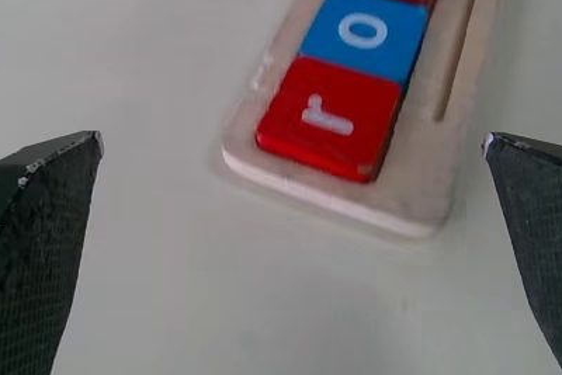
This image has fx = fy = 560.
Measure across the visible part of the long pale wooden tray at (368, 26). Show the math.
Actual size ≈ 5.9 cm
Edge pixels: (291, 8), (485, 54)
Size in pixels = √((485 - 291)² + (54 - 8)²) = 199 px
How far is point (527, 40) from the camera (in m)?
0.165
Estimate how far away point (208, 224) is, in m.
0.134
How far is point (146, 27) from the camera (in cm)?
17.1
